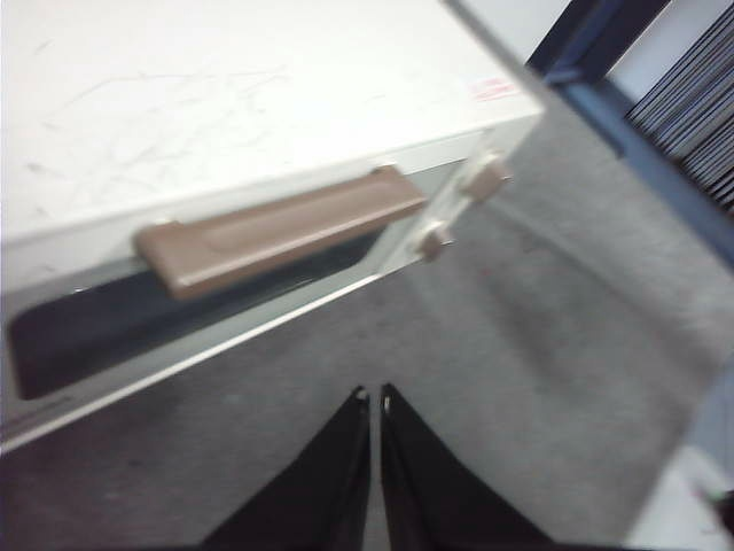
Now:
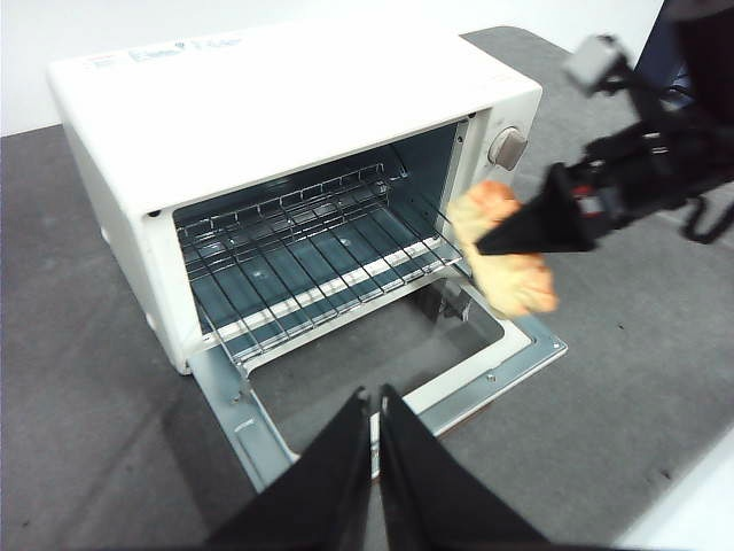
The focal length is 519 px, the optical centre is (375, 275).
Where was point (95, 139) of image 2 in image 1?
out of view
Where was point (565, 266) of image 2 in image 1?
[487, 308]
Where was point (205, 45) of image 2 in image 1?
out of view
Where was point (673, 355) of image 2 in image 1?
[584, 430]
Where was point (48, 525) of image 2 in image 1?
out of view
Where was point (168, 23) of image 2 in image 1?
out of view
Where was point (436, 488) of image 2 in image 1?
on the gripper
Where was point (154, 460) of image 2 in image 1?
out of view
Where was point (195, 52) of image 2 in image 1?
out of view
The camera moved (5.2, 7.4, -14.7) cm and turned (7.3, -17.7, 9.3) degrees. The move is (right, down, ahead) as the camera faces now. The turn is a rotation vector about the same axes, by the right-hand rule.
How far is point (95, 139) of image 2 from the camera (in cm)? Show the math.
Match in image 1: out of view, so can't triangulate
Depth by eye ≈ 34.2 cm
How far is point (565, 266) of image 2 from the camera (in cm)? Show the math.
Match in image 1: (487, 308)
Lens distortion: small
With the camera's turn undone = (487, 308) rotated by (-7.3, 17.7, -9.3) degrees = (687, 348)
Disparity in x = 687 - 565 = 122 px
Pixels from centre = 687 - 375 = 312 px
Depth = (focal length * move right - pixels from centre * move ahead) / disparity = (519 * 5.2 - 312 * (-14.7)) / 122 = (2698.8 - (-4586.4)) / 122 = 7285.2 / 122 = 59.7 cm
